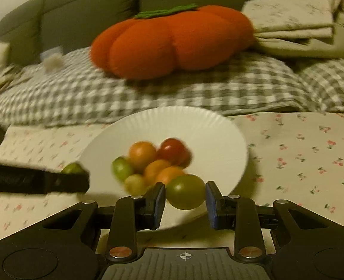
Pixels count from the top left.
The yellow-green fruit @ (185, 192) lies at a distance from pixel (153, 99) of about 0.278 metres.
Weighing pixel (153, 99) against the yellow-green fruit @ (185, 192) for camera distance, the nearer is the yellow-green fruit @ (185, 192).
The straight-line distance between pixel (33, 218) and pixel (284, 151) is 0.363 metres.
From the viewpoint of this photo, pixel (199, 41) is 0.342 metres away.
From the viewpoint of this photo, pixel (85, 82) is 0.457 metres away.
The camera sees pixel (33, 218) at a depth of 0.256 metres.
Pixel (284, 151) lies at roughly 0.277 metres from the camera.
